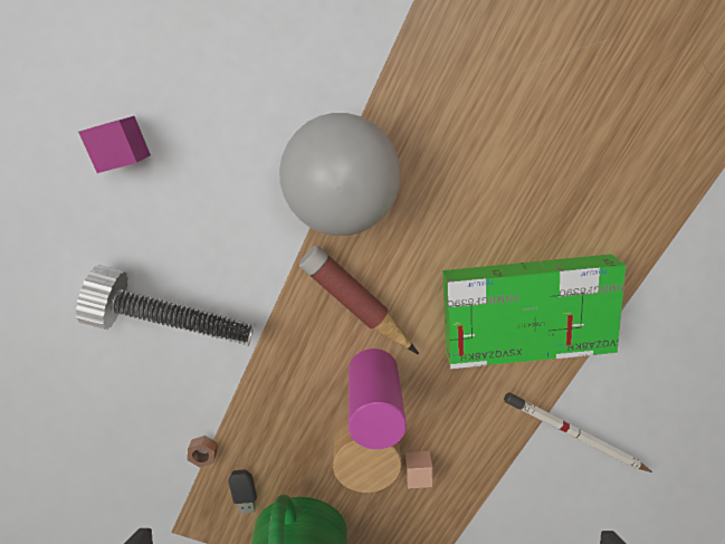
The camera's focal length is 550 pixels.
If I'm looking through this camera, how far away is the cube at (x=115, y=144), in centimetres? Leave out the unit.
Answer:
31
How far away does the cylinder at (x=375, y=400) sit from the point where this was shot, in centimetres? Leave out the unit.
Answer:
33
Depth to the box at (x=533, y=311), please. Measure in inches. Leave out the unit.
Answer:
14
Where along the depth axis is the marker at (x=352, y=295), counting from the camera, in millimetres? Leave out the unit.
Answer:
350
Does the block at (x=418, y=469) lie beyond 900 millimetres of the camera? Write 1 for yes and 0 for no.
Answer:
0
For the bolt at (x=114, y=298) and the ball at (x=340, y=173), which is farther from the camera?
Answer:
bolt
